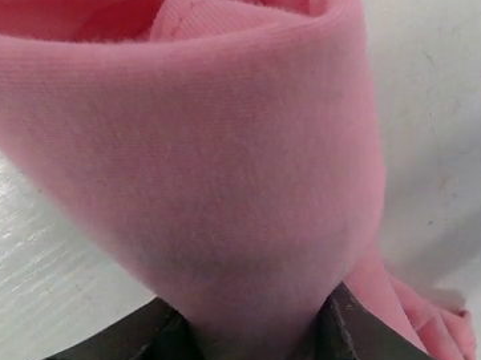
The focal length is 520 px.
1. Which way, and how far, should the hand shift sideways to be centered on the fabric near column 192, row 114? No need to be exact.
1 centimetre to the left to line up with the fabric near column 192, row 114.
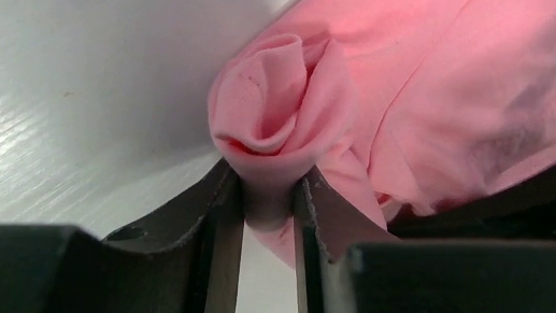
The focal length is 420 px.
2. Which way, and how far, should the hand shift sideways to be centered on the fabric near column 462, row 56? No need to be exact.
8 centimetres to the right to line up with the fabric near column 462, row 56.
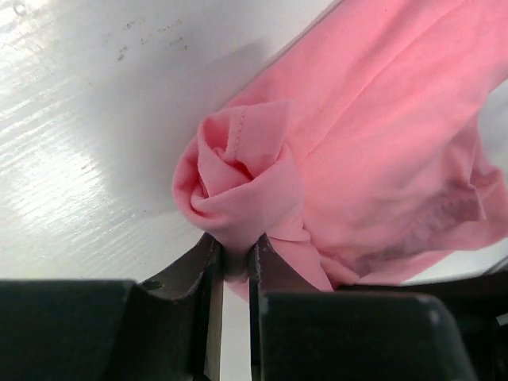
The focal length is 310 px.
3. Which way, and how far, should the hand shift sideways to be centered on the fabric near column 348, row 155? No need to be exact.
6 centimetres to the right to line up with the fabric near column 348, row 155.
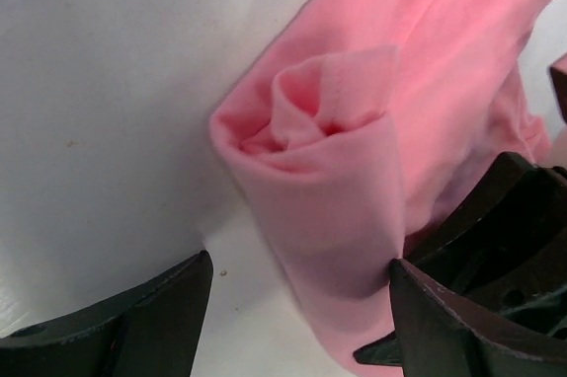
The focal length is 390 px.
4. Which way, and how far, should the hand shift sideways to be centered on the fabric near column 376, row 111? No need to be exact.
3 centimetres to the right to line up with the fabric near column 376, row 111.
